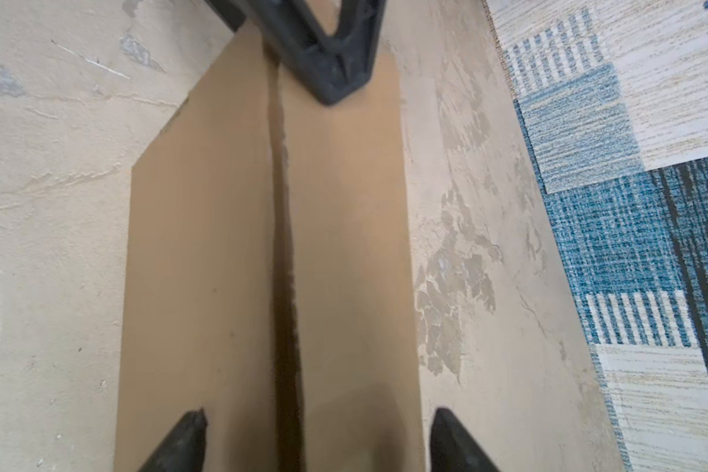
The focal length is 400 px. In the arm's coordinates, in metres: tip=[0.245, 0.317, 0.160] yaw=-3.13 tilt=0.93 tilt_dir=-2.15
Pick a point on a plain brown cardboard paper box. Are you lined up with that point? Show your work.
Plain brown cardboard paper box: at (248, 228)
Where the gripper would land if lowered vertically: (313, 438)
Offset right in the image ≈ -0.017 m
Offset up in the image ≈ 0.046 m
Image right, in the arm's axes = (cos(yaw), sin(yaw)) = (cos(-3.13), sin(-3.13)) = (-1.000, -0.012)
Image up, in the arm's axes = (-sin(yaw), cos(yaw)) = (0.012, -1.000)
Move = offset right · image right + offset up · image up = -0.017 · (-1.000, -0.012) + 0.046 · (0.012, -1.000) = (0.018, -0.046) m
Goal = tip + move = (0.245, 0.317) + (0.018, -0.046) = (0.263, 0.271) m
Distance to move = √(0.018² + (-0.046)²) = 0.049 m
Lined up (within 0.02 m)? 0.049 ≥ 0.02, so no
